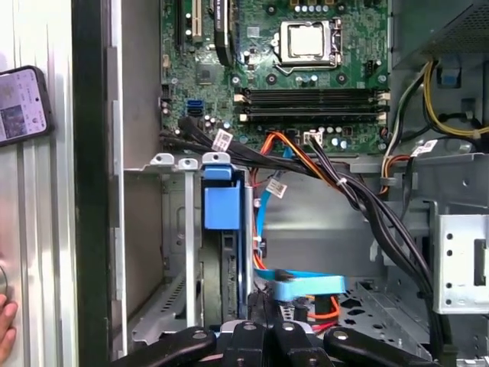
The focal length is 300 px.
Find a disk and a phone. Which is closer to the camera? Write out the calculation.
Disk: pixel (223, 264), depth: about 19.4 cm
Phone: pixel (22, 103), depth: about 33.6 cm
Depths: 19.4 < 33.6
Closer to the camera: disk
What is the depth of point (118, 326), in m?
0.183
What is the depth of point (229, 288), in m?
0.196
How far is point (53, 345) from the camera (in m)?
0.358
